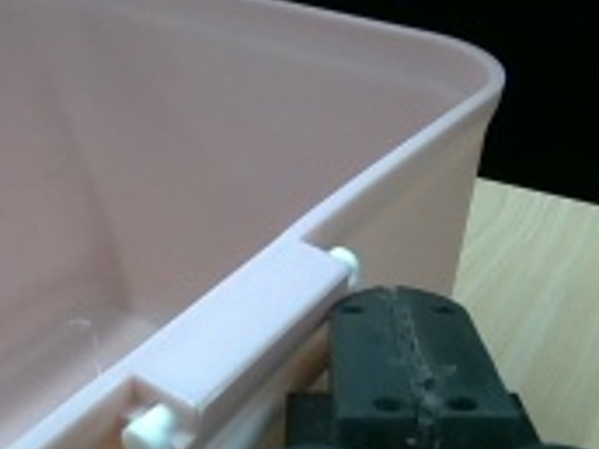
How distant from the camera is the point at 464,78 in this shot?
18.3 cm

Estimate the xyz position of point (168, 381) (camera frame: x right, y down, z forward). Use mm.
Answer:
(-12, 14, 67)

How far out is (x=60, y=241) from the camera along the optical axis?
10.82 inches

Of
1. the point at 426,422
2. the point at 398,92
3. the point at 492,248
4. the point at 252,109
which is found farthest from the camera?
the point at 492,248

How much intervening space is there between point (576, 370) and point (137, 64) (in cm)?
18.1

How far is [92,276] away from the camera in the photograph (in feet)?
0.934

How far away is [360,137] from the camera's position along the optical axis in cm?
20.7

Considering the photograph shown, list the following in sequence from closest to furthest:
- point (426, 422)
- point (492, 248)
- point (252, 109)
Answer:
point (426, 422)
point (252, 109)
point (492, 248)

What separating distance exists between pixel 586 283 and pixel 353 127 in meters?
0.155

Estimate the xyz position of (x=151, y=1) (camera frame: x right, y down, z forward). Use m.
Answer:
(-0.042, -0.064, 0.226)

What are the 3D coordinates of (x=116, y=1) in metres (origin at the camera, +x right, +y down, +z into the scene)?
(-0.053, -0.065, 0.230)

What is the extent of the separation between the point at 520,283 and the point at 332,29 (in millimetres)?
156

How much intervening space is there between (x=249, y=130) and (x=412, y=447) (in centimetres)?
16.5

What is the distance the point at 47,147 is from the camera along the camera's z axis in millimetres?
263

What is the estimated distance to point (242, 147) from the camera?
9.15 inches

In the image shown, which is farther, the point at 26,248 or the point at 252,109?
the point at 26,248

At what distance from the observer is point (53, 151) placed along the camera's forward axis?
10.43 inches

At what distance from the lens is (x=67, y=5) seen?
23.7 centimetres

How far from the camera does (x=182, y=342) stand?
7.1 centimetres

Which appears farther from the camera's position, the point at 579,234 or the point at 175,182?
the point at 579,234

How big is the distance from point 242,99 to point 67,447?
17.1cm

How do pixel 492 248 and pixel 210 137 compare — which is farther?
pixel 492 248

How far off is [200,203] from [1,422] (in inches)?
3.81
